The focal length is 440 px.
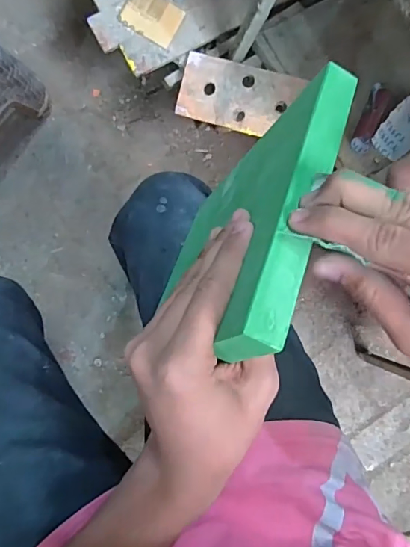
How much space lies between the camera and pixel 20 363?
0.408 meters

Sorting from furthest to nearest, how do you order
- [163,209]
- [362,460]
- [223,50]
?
[362,460], [223,50], [163,209]

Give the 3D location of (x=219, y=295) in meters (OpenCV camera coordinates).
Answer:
(0.007, 0.011, 0.215)

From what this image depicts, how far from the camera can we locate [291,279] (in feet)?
0.670

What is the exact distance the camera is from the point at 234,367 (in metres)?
0.236

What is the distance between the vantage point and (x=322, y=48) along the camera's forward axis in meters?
0.673

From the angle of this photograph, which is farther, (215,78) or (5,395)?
(215,78)

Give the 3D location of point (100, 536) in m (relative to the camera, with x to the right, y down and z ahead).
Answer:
(-0.062, 0.155, 0.261)

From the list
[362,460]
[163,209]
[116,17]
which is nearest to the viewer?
[163,209]

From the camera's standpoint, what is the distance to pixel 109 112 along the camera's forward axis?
3.015 feet

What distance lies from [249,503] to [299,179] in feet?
0.825

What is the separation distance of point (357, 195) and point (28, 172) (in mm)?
831

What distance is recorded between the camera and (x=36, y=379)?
1.329ft

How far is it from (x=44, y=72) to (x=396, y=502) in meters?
1.249

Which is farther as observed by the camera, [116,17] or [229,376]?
[116,17]

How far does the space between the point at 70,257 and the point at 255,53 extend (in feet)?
1.727

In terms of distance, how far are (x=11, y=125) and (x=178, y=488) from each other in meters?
0.838

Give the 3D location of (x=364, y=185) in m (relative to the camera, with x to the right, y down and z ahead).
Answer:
(0.069, -0.038, 0.196)

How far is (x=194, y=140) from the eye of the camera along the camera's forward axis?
3.121 feet

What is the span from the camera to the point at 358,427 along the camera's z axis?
1048 millimetres

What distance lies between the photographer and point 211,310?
212 mm

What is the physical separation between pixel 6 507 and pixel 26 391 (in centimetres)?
9.1

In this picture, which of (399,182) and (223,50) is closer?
(399,182)
